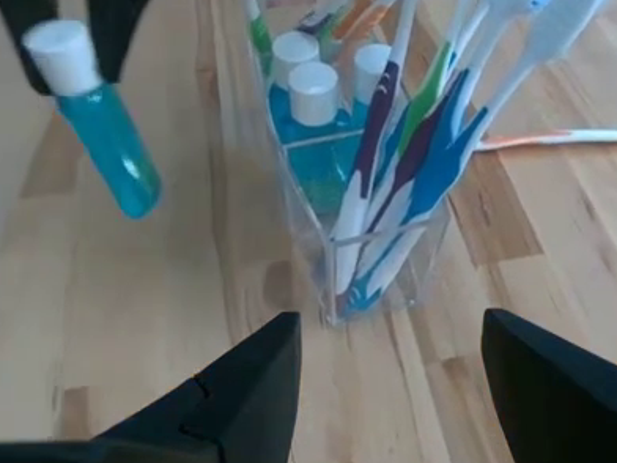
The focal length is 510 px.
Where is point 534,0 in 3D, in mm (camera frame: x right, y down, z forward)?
(73, -74, 158)

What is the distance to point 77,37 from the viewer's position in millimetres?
196

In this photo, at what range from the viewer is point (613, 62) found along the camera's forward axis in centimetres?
37.2

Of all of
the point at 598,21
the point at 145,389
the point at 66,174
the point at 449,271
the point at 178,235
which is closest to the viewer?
the point at 145,389

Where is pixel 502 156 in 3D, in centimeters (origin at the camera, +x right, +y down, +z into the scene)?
(12.8, -4.9, 32.4)

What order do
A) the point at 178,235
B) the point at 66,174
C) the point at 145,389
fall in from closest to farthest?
1. the point at 145,389
2. the point at 178,235
3. the point at 66,174

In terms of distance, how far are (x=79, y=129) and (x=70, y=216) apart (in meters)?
0.109

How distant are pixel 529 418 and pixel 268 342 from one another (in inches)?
1.79

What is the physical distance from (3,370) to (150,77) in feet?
0.721

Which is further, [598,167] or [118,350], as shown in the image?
[598,167]

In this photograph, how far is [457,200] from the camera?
306 mm

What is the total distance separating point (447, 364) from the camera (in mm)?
249

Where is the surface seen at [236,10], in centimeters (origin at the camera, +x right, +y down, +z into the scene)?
(-5.7, -18.1, 42.5)

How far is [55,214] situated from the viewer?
1.038ft

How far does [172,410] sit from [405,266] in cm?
22.2

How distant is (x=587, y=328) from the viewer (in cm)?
25.5

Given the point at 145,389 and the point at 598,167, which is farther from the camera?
the point at 598,167

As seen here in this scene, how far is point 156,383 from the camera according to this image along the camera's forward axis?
254 millimetres

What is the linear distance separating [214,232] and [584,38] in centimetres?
32.6

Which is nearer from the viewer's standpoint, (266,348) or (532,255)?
(266,348)

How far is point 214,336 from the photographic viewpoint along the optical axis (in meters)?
0.266

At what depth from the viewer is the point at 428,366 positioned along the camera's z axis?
250mm

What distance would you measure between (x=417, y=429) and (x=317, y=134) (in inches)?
5.75
